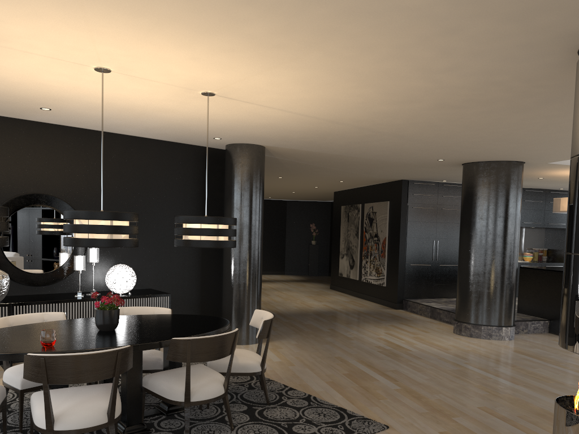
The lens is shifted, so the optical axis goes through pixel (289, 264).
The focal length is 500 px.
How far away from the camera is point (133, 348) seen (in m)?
3.40

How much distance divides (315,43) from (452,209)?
8405mm

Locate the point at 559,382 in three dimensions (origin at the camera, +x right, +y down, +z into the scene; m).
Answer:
(2.97, 1.30, 5.49)

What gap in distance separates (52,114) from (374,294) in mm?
8020

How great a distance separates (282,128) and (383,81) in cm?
200

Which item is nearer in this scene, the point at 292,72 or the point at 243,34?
the point at 243,34

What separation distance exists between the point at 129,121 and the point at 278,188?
8041 mm

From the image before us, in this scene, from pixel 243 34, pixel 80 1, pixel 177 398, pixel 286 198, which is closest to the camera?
pixel 80 1

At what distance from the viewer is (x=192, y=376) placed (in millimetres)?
3833

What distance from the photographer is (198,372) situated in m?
3.93

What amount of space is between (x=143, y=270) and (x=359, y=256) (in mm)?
6827

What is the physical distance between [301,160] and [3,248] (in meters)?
4.52

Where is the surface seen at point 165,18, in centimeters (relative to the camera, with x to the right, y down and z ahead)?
(-69, -137, 278)

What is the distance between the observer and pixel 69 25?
2.92 meters

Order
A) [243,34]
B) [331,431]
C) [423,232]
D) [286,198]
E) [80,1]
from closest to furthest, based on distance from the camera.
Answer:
[80,1]
[243,34]
[331,431]
[423,232]
[286,198]

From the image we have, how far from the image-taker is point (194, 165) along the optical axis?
22.7ft

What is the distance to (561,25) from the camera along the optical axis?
8.95 ft

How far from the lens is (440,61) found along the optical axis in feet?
10.9

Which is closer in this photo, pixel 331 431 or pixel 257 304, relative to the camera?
pixel 331 431

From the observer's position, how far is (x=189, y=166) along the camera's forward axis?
22.6 feet

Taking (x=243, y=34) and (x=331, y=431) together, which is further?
(x=331, y=431)

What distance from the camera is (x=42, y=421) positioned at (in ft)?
10.0

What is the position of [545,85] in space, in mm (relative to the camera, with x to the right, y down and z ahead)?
(1943, -1363, 3782)
